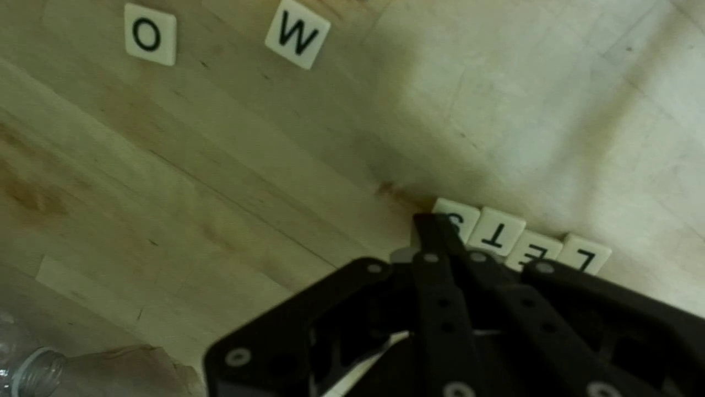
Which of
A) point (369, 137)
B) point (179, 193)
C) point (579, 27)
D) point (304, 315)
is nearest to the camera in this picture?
point (304, 315)

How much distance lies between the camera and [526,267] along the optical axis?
0.398 feet

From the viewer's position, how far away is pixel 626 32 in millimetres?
133

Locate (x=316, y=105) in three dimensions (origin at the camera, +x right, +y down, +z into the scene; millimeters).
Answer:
(-15, -38, 159)

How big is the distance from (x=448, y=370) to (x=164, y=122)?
0.154 meters

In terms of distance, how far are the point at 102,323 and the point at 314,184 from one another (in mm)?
166

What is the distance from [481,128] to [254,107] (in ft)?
0.295

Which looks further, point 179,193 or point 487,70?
point 179,193

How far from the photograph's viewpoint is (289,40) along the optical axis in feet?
0.477

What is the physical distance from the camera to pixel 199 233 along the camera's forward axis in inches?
7.78

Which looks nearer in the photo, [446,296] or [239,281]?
[446,296]

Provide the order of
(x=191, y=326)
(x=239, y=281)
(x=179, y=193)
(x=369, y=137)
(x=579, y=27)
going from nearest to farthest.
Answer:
1. (x=579, y=27)
2. (x=369, y=137)
3. (x=179, y=193)
4. (x=239, y=281)
5. (x=191, y=326)

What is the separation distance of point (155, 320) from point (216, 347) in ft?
0.555

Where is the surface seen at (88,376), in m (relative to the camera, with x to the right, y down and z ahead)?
(-0.167, 0.110, 0.253)

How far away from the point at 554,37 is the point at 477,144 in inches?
1.72

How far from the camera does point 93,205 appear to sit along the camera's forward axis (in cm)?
19.8

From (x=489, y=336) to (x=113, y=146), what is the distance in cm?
17.4

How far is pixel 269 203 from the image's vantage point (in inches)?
7.24

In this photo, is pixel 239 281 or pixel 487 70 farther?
pixel 239 281

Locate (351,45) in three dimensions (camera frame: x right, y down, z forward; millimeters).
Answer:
(-2, -56, 147)

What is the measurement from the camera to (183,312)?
0.737 ft

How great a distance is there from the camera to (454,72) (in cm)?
14.7

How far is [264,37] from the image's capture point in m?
0.150
